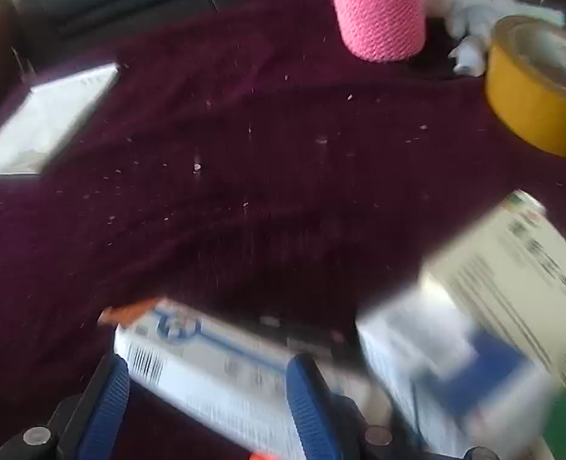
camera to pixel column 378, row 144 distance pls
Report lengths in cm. 22.7 centimetres
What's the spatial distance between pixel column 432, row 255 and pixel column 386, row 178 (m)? 0.055 metres
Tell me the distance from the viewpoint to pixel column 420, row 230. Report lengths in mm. 187 millimetres
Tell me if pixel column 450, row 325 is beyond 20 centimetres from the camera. no
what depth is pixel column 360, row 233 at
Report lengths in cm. 19.3 centimetres
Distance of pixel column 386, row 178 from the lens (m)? 0.211 metres
